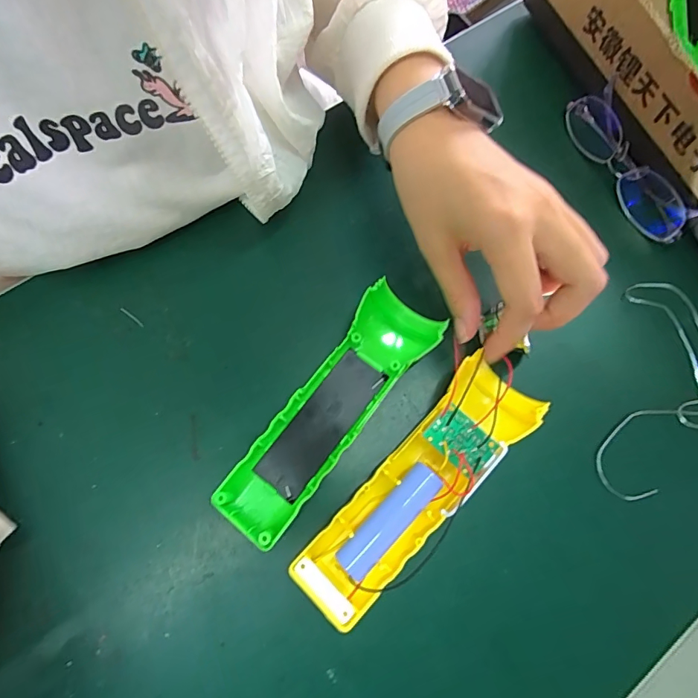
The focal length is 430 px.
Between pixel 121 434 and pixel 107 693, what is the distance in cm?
12.8

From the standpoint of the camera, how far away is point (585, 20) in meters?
0.312

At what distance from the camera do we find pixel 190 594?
22.9cm

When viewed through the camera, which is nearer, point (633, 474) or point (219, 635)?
point (219, 635)

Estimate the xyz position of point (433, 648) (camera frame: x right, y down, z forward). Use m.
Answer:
(0.044, 0.159, 0.234)

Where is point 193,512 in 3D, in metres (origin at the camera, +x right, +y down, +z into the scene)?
(-0.089, 0.092, 0.240)

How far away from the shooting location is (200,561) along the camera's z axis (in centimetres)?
23.5

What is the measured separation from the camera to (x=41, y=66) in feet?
0.563

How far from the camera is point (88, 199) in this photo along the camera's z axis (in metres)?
0.229

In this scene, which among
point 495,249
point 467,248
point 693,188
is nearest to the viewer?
point 495,249

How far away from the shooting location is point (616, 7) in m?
0.288

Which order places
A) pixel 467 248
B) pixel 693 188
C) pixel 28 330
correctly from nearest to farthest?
pixel 467 248, pixel 28 330, pixel 693 188

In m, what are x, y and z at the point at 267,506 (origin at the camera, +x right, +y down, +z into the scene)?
(-0.046, 0.088, 0.241)

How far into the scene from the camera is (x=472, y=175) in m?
0.208

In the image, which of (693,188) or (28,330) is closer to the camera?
(28,330)

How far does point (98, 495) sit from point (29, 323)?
0.122 meters

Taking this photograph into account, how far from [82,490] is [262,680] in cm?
14.0

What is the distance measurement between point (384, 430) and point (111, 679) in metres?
0.191

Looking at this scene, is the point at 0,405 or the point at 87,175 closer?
the point at 87,175

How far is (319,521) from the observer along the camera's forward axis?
0.250 m

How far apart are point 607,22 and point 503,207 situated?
0.713ft

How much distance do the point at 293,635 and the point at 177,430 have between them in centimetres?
12.8

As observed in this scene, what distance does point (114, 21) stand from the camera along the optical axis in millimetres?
171
